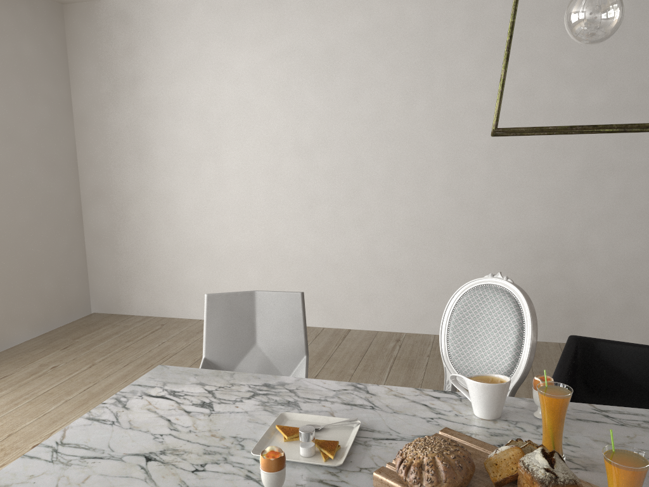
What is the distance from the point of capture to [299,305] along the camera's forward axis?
2056 mm

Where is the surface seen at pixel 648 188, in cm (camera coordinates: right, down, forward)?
(191, -32, 333)

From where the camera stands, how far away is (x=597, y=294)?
3497mm

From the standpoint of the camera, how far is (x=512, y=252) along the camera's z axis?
3.59 meters

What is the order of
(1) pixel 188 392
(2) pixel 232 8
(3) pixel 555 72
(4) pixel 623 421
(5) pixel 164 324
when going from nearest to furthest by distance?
(4) pixel 623 421 → (1) pixel 188 392 → (3) pixel 555 72 → (2) pixel 232 8 → (5) pixel 164 324

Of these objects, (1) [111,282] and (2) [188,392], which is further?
(1) [111,282]

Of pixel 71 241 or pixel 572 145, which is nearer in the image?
pixel 572 145

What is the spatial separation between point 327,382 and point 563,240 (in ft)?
7.93

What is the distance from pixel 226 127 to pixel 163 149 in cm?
54

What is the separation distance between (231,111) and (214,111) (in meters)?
0.13

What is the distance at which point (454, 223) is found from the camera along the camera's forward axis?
12.0ft

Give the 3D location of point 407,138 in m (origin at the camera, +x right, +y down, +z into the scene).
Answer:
(0.54, -0.68, 3.66)

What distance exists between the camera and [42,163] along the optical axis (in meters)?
4.02

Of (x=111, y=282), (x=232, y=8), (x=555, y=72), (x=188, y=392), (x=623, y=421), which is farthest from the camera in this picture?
(x=111, y=282)

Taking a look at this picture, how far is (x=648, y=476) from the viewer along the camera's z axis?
1136mm

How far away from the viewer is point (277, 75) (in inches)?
151

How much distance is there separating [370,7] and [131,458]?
3.15 m

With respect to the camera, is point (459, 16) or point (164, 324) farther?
point (164, 324)

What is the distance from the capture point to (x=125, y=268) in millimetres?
4414

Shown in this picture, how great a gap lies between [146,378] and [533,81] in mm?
2845

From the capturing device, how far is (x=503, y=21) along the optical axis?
3.39 metres

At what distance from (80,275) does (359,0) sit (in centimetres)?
293

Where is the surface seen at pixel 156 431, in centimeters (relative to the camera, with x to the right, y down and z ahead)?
(-41, 46, 137)
